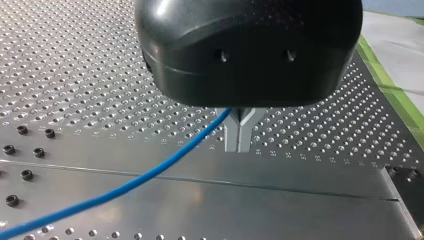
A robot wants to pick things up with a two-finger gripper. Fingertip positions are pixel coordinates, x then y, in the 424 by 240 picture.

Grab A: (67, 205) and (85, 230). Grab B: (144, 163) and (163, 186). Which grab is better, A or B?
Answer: B

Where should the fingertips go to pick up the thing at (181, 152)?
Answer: [[135, 170], [152, 191]]

